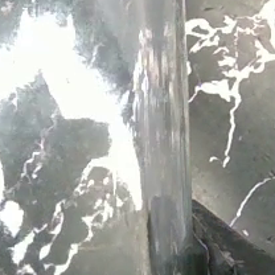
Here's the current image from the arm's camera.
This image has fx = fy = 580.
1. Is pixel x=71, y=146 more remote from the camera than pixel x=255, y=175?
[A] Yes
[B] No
[B]
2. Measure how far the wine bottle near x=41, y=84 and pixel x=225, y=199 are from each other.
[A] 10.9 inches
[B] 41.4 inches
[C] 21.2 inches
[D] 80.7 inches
[A]
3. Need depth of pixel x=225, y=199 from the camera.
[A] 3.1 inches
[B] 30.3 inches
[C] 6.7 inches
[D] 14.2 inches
[D]
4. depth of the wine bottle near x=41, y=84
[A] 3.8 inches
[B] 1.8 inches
[A]
